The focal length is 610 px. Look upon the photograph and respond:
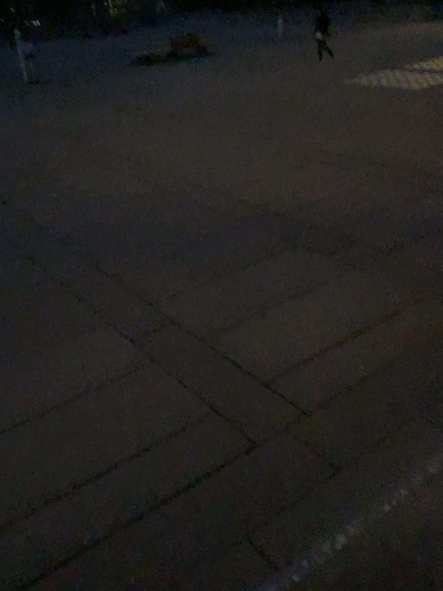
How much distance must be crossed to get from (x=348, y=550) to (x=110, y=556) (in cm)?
111

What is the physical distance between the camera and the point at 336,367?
13.6ft

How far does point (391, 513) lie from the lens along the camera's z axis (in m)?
2.86

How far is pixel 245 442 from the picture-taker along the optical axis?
3.61 meters

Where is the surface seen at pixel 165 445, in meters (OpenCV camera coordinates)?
(-0.33, 0.88, 3.63)

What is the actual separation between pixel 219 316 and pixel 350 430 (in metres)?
1.56

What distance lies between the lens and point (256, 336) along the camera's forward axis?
457cm

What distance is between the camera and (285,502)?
3160 mm

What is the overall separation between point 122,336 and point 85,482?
1484mm

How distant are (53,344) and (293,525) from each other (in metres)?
2.46

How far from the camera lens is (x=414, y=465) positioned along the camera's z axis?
3.24 meters

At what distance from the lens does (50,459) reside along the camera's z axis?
359 cm

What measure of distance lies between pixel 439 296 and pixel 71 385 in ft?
9.62

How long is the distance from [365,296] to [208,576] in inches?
108

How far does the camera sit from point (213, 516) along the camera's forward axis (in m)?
3.13

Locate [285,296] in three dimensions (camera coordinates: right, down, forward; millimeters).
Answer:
(518, 6, 4945)

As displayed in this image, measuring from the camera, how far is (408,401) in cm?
377

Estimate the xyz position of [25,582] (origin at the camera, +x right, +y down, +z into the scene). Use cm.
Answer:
(-90, 131, 287)
